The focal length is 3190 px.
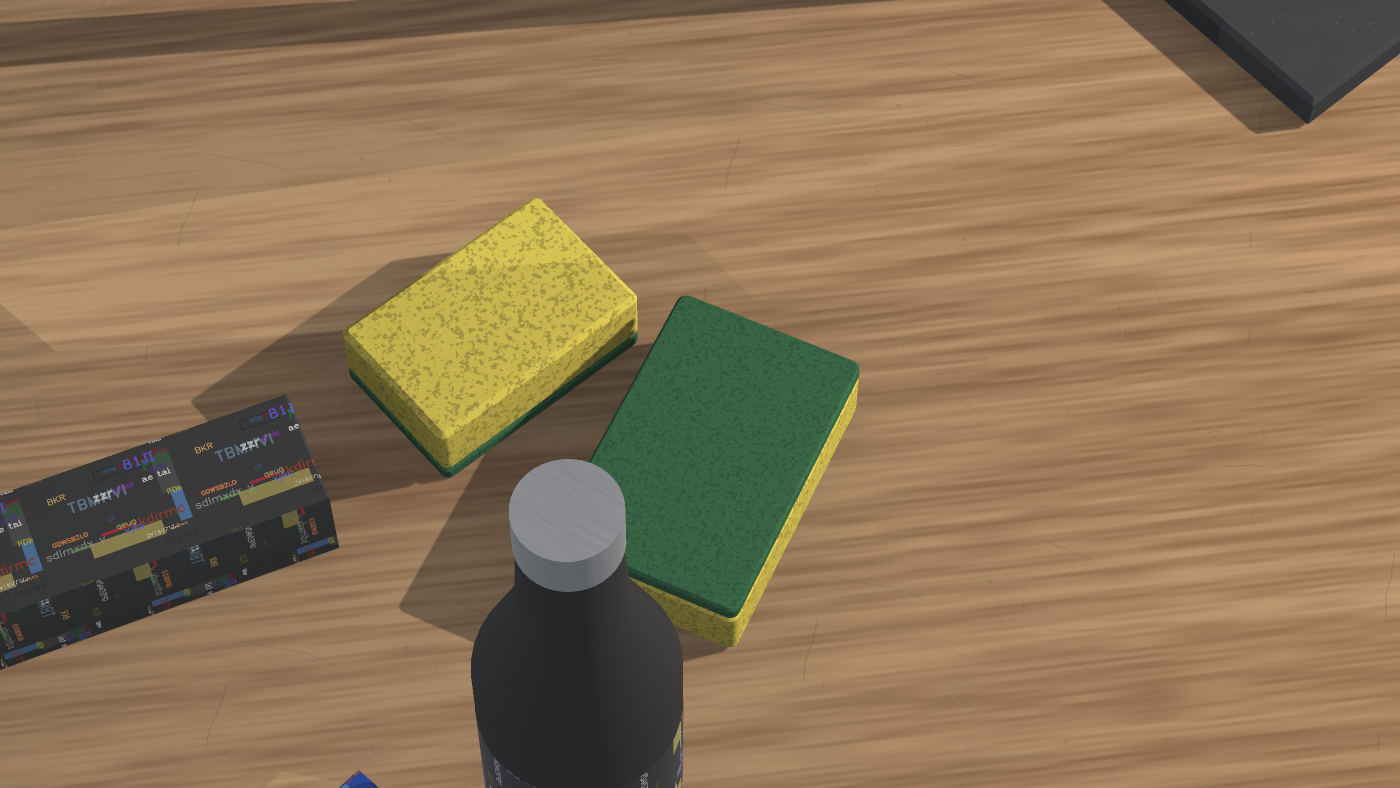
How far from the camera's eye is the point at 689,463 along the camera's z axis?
3.470 feet

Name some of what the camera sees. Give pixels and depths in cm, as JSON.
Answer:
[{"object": "sponge", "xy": [721, 459], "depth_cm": 105.8}]

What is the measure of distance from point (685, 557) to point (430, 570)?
9.1cm

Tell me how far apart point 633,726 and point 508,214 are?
306 millimetres

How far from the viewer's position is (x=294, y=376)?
1.107 meters

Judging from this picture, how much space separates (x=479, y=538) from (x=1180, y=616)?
0.236m

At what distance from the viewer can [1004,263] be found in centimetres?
113.2

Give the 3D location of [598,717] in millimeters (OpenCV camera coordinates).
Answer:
(-28, 89, 875)

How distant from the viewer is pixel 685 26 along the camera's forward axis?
1.183 meters

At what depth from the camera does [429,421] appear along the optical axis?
106.5 cm

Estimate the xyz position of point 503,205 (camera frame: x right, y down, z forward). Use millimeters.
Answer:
(-70, -68, 1143)

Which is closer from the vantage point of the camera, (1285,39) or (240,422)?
(240,422)

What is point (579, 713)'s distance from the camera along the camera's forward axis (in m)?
0.873

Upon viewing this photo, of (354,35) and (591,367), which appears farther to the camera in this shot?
(354,35)

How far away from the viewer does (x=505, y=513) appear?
1081 millimetres

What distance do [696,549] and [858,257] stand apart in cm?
14.7

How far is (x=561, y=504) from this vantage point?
821 mm

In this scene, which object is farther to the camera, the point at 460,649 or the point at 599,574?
the point at 460,649
